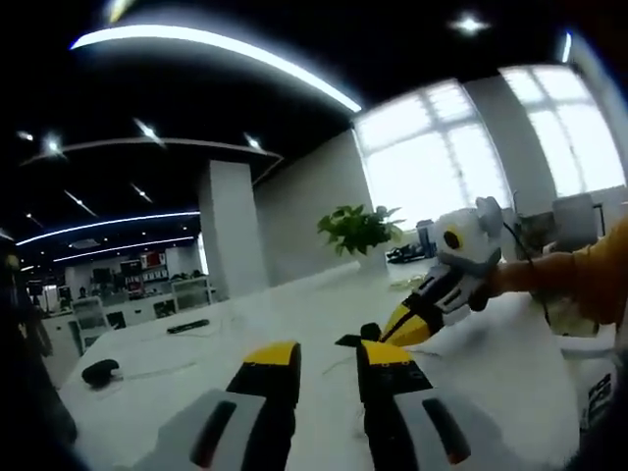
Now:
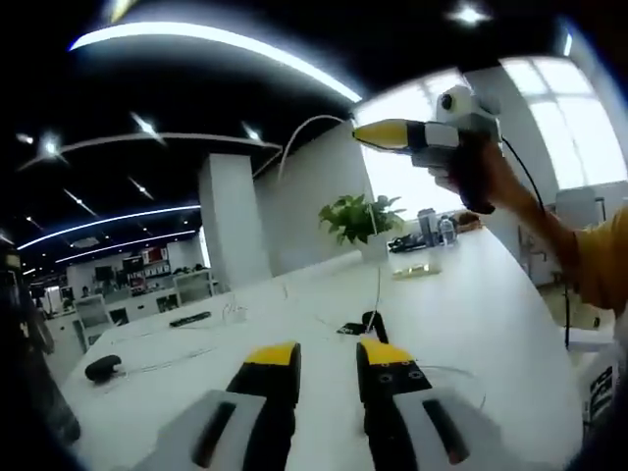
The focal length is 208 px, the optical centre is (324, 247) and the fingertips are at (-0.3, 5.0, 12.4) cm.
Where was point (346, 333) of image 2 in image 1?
[345, 344]
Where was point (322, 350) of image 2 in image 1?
[321, 357]
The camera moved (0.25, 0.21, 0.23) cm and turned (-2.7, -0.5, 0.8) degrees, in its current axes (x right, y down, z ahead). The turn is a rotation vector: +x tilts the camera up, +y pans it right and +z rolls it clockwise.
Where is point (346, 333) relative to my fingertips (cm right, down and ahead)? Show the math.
Match in image 1: (345, 344)
Lens distortion: small
Without the rotation = (345, 344) rotated by (2.7, 0.5, -0.8) degrees = (348, 332)
Parallax in x = 348 - 346 = 2 px, too small to triangulate
Depth ≈ 29.8 cm
Right of the camera ≈ 3.4 cm
Down from the camera ≈ 13.0 cm
Offset = (right, down, depth) - fingertips = (3.4, 13.0, 29.8) - (-0.3, 5.0, 12.4) = (3.7, 8.0, 17.4) cm
Between the fingers? no
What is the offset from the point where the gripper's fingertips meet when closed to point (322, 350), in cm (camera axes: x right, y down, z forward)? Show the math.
Match in image 1: (321, 357)
Lens distortion: small
Without the rotation = (321, 357) rotated by (2.7, 0.5, -0.8) degrees = (324, 345)
Parallax in y = 345 - 350 = -5 px, too small to triangulate
Depth ≈ 25.7 cm
Right of the camera ≈ -0.3 cm
Down from the camera ≈ 13.9 cm
Offset = (right, down, depth) - fingertips = (-0.3, 13.9, 25.7) - (-0.3, 5.0, 12.4) = (0.0, 8.9, 13.3) cm
Between the fingers? no
